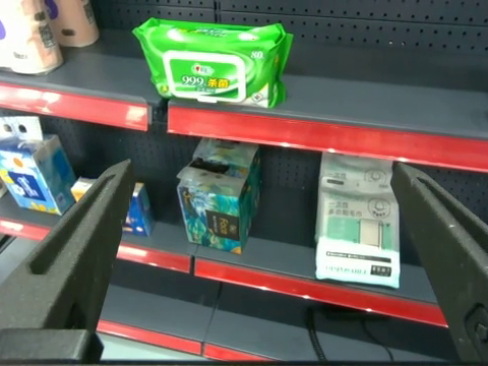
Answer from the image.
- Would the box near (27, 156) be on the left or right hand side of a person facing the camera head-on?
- right
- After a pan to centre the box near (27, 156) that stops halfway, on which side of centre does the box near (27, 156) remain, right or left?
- left
